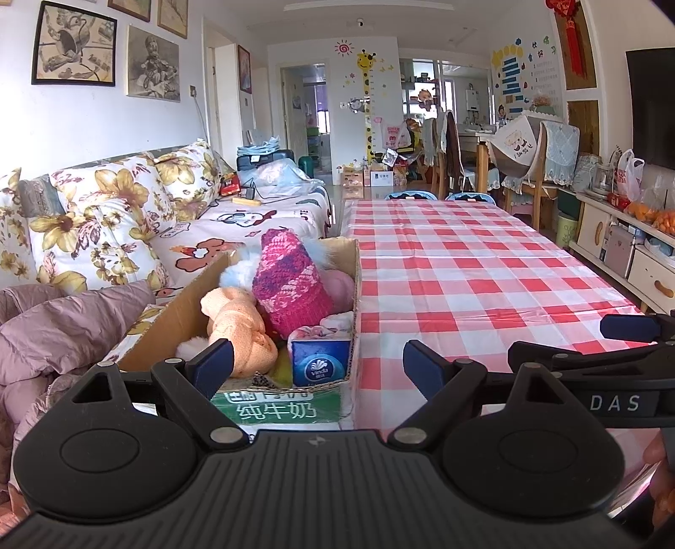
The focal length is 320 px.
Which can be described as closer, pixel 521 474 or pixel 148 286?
pixel 521 474

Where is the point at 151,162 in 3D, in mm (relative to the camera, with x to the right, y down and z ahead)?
(-713, -443, 1132)

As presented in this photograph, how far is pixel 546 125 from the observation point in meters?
1.467

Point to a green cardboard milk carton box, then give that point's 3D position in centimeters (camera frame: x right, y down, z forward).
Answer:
(274,407), at (-3.0, 9.2, 19.1)

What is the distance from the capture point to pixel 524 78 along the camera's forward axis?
210.8 centimetres

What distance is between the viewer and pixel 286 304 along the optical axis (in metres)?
0.313

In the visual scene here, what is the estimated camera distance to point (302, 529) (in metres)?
0.036

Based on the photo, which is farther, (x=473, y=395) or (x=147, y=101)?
(x=147, y=101)

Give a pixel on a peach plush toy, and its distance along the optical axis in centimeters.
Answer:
(240,325), 27.9 centimeters

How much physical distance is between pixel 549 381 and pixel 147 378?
125mm

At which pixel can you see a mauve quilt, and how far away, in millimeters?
(63, 325), 363 millimeters

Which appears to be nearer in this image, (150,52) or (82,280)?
(82,280)

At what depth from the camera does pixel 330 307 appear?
1.117 feet

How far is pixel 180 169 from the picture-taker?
4.280 ft

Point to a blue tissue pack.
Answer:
(321, 365)

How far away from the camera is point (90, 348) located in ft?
1.296

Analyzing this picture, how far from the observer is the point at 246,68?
291.5cm

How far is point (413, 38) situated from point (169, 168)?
4.154 m

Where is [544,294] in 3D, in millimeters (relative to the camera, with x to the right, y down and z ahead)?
(386, 47, 439)

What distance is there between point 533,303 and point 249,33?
3.973 meters

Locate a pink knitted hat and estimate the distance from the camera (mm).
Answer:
(287, 283), 309 mm

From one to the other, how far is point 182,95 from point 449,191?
2255 mm

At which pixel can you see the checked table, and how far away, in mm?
[464,270], 556 mm
